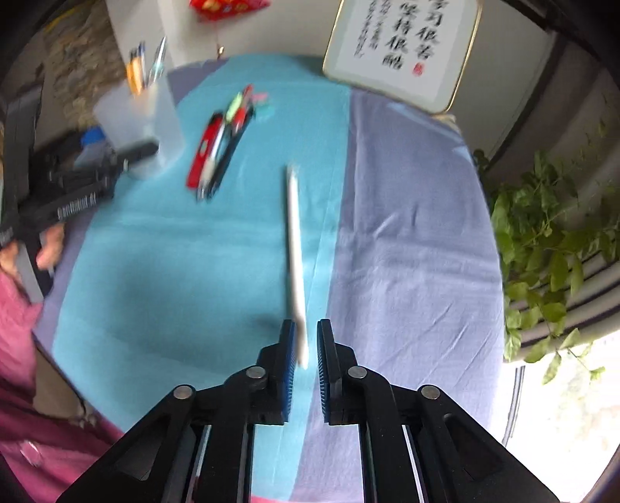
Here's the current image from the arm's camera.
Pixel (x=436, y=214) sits 0.18 m from the camera.
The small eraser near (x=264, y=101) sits 0.23 m from the camera.
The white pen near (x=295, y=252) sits 0.16 m from the camera.
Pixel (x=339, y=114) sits 0.23 m from the camera.
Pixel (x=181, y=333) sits 0.14 m from the camera.
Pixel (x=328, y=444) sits 0.11 m from the camera.
